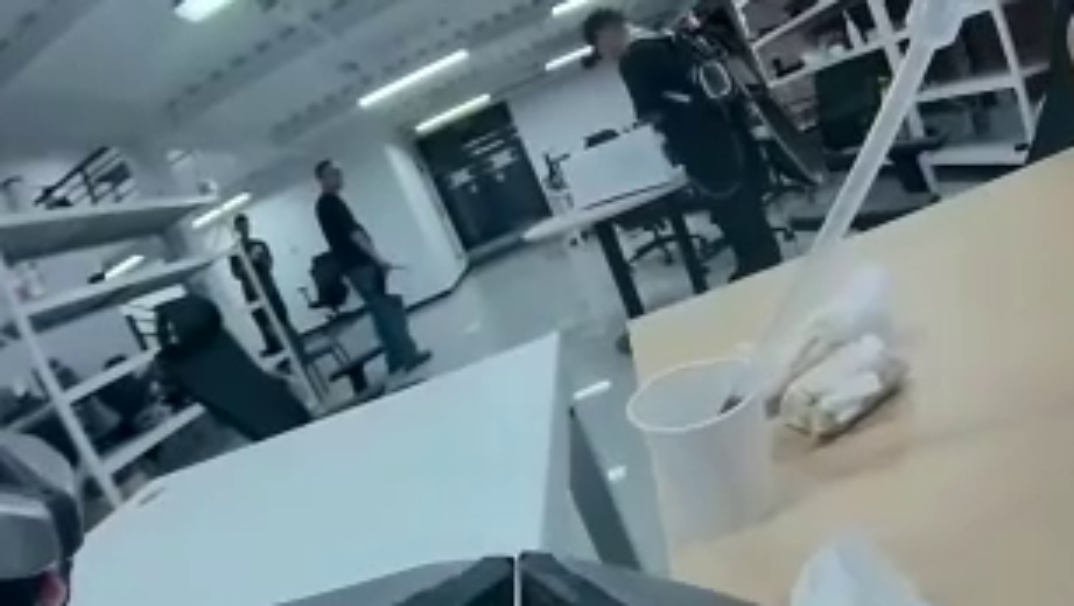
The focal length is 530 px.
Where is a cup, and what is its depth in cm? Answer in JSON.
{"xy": [694, 429], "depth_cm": 23.1}
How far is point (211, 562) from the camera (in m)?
0.443
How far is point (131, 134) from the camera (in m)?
3.669
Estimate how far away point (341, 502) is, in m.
0.467
